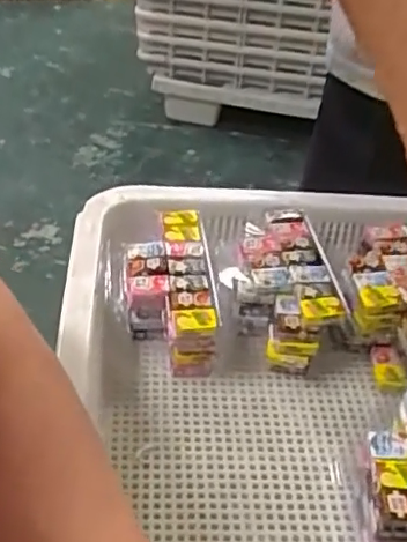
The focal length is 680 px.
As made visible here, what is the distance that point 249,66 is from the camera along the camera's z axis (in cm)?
192.7

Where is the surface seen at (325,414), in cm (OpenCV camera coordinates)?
(7.7, 9.1, 42.9)

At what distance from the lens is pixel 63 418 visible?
0.30m

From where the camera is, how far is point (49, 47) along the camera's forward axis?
91.82 inches

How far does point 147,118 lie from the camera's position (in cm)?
208.2

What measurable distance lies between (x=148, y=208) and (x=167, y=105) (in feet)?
5.18

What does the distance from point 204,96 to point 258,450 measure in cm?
171.2

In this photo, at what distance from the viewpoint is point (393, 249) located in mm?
501

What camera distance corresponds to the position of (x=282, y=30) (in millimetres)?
1848

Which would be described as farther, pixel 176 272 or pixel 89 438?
pixel 176 272

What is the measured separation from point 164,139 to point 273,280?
169.7 centimetres

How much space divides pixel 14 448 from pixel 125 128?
1.88m

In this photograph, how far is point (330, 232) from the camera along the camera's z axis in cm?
54.6

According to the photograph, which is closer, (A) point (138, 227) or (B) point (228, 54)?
(A) point (138, 227)

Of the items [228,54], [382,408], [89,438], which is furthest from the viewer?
[228,54]

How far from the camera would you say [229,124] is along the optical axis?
204.5 centimetres

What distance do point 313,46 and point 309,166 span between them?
1212 millimetres

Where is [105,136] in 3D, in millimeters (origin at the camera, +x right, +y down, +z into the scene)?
(-291, -397, 2011)

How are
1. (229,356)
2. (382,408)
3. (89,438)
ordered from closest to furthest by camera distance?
(89,438)
(382,408)
(229,356)

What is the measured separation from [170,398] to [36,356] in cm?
14.1

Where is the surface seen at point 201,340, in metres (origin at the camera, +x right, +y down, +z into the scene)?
(-0.001, 0.044, 0.424)

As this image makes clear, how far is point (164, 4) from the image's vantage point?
5.898 feet

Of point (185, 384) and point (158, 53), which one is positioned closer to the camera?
point (185, 384)
